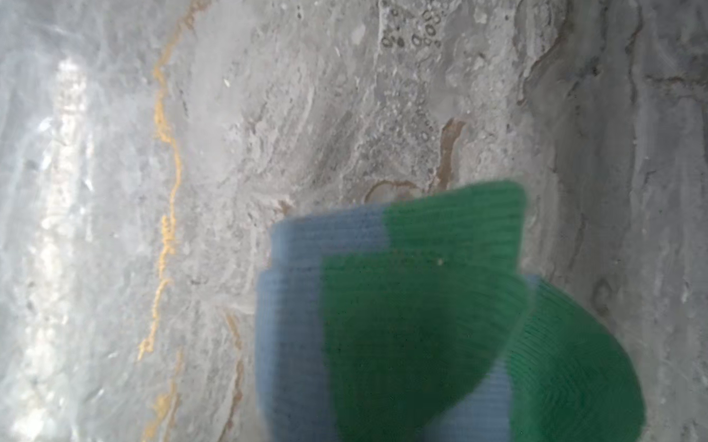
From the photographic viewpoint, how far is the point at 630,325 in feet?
0.536

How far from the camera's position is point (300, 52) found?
0.114 m

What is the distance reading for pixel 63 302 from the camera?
83 millimetres

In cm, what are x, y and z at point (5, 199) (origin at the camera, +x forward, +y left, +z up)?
(8.1, 8.7, 0.5)

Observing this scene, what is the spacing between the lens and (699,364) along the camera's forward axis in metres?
0.179

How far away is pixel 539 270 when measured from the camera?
0.145m

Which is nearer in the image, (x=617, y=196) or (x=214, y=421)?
(x=214, y=421)

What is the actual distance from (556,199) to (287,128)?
11.1 centimetres

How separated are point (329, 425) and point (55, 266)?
7.8cm

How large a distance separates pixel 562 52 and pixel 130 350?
0.616 feet

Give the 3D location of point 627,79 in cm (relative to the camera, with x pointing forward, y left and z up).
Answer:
(17.3, -11.9, 5.7)

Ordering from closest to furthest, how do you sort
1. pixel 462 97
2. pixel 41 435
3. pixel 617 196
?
pixel 41 435
pixel 462 97
pixel 617 196

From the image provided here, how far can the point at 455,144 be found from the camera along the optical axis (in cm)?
13.4

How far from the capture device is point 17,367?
0.078 m

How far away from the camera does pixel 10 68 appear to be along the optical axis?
8.4 centimetres

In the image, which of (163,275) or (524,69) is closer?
(163,275)

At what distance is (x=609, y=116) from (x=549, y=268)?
70 mm

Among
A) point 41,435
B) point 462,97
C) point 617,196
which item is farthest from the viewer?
point 617,196

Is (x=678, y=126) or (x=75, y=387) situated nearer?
(x=75, y=387)

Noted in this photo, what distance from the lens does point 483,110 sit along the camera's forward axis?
0.140m

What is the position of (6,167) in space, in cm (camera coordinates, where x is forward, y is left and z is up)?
(8.1, 8.7, 1.3)

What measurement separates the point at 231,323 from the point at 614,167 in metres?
0.169
